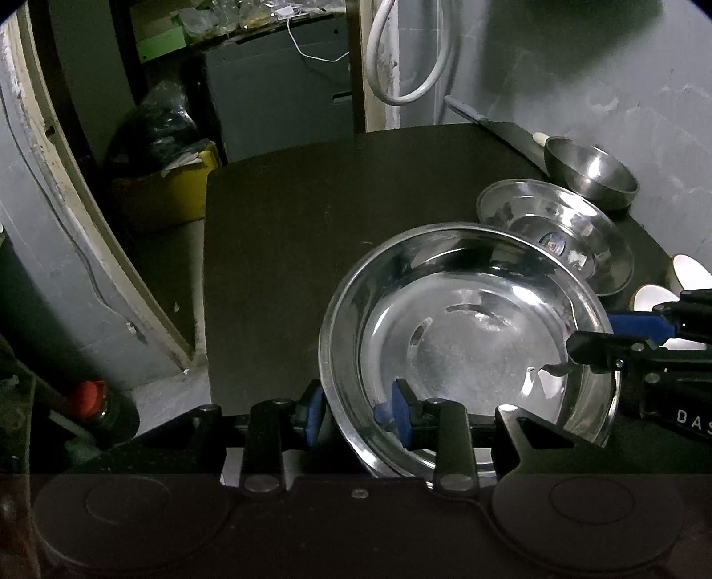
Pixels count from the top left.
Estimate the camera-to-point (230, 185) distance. ~36.0 cm.
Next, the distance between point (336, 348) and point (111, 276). ~82.9 cm.
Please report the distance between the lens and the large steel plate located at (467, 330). ~19.0 cm.
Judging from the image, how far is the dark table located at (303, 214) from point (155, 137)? ~140.5 cm.
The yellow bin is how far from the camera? ~135.7 cm.
